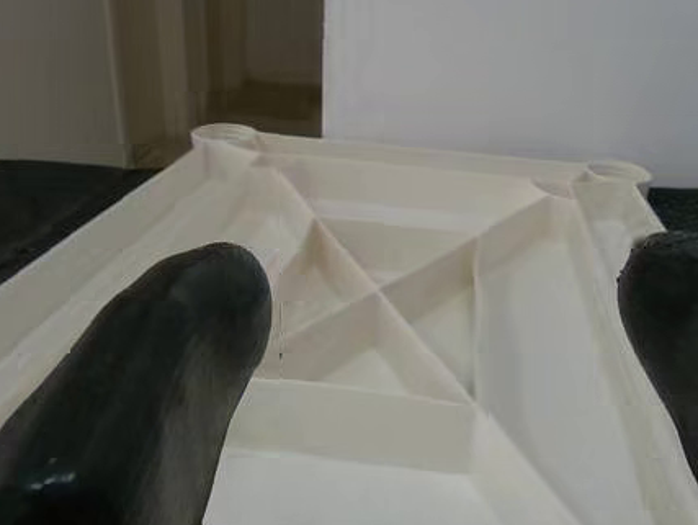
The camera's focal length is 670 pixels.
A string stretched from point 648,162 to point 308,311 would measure 36.4 cm.
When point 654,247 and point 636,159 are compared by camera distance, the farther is point 636,159.
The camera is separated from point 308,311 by 32.0 cm.
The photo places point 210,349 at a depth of 8.1 cm.
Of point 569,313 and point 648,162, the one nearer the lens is point 569,313.
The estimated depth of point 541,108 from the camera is 52.7 cm.
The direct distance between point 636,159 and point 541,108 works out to 9.3 cm.
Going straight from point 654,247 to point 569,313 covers 24.9 cm.
